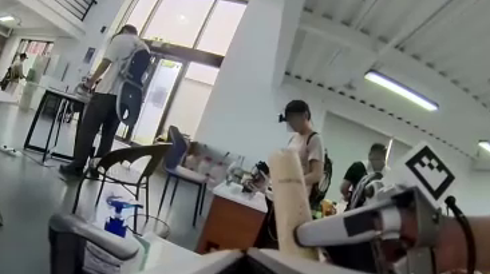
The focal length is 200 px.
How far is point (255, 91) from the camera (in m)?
4.062
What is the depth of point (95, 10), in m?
4.329
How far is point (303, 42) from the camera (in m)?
2.714
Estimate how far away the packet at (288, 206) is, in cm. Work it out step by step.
Real span ≈ 3.5 cm
Edges: (275, 209), (307, 203)
Span in pixels = √((307 − 275)² + (209 − 203)²) = 33 px
Distance from the camera = focal length × real span / span in pixels = 200 × 3.5 / 33 = 21.2 cm
